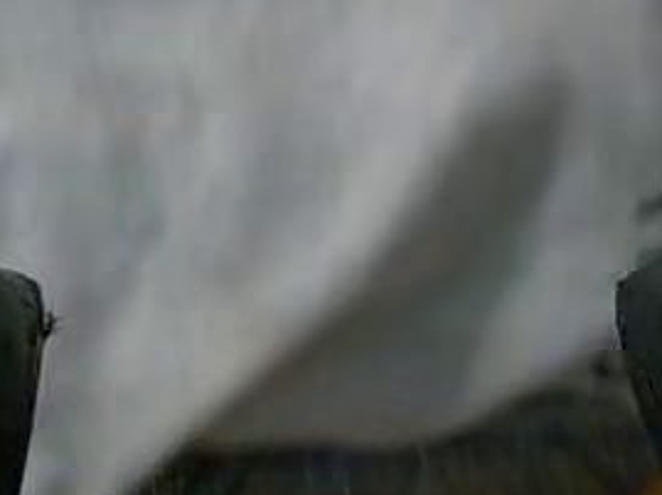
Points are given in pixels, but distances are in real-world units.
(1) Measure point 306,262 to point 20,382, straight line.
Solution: 104 millimetres
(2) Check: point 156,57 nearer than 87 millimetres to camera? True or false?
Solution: False
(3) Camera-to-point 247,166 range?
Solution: 193 millimetres
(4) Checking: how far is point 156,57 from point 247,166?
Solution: 28 millimetres
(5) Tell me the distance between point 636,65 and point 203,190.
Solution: 92 millimetres
